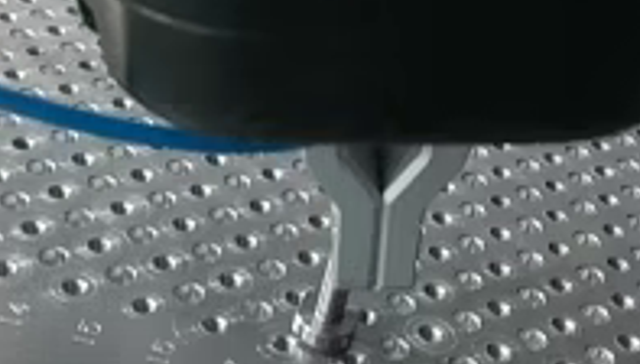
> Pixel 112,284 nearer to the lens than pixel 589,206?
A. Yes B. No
A
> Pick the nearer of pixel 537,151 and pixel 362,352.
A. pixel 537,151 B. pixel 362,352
B
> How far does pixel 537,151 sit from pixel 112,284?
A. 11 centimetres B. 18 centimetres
B
